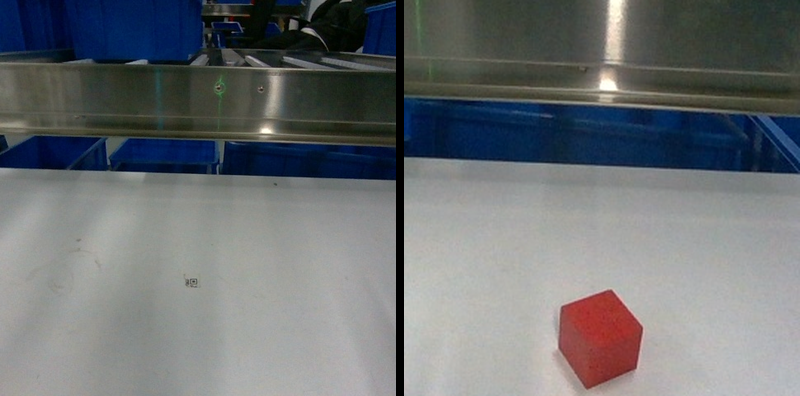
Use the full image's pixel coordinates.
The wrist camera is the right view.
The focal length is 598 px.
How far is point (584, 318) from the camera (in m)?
0.33
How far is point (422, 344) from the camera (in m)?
0.36
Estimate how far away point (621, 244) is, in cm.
46.0
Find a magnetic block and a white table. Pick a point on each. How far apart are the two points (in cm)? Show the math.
Magnetic block: at (599, 337), depth ≈ 32.3 cm
White table: at (436, 248), depth ≈ 44.5 cm
Difference across the image ≈ 11.6 cm
Depth difference = 44.5 - 32.3 = 12.2 cm
Total distance = √(difference across the image² + depth difference²) = √(11.6² + 12.2²) = 16.8 cm
